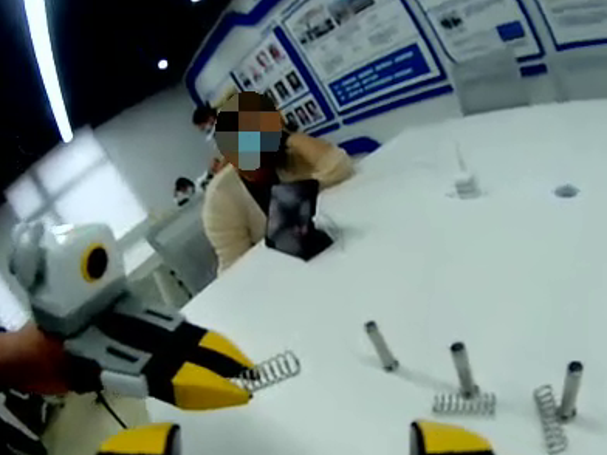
### What's the straight distance from the point at (68,92) over to the point at (414,79) (metres)? Digits only.
3.950

### Tell me how far into the scene the point at (276,25) sits, measured from the camera. (Unit: metres) Digits only.
2.658

### Is the point at (325,347) at less than 0.8 m from the camera? Yes or no?
yes

